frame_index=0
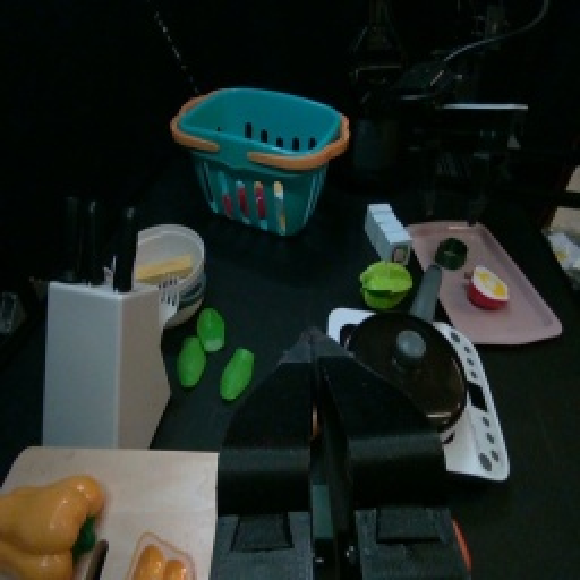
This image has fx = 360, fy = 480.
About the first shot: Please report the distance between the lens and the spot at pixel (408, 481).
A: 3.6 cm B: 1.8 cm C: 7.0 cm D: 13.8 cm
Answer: C: 7.0 cm
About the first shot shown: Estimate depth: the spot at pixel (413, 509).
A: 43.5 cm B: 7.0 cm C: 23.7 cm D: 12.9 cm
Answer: B: 7.0 cm
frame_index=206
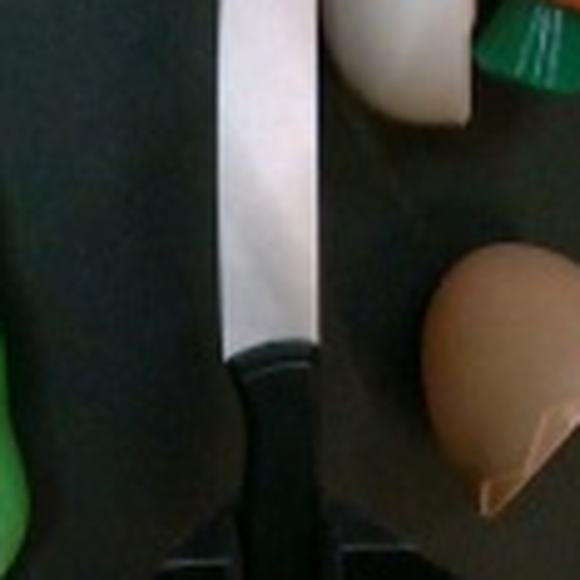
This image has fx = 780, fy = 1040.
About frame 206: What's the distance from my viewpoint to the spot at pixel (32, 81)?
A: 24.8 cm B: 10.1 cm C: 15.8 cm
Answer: C: 15.8 cm
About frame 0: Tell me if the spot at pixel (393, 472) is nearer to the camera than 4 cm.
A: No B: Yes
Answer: A: No
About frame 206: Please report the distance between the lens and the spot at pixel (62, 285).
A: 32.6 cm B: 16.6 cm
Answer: B: 16.6 cm
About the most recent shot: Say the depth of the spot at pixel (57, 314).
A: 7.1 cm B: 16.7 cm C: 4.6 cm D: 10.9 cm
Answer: B: 16.7 cm
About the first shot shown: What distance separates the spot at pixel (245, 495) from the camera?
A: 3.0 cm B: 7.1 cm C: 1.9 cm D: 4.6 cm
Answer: B: 7.1 cm
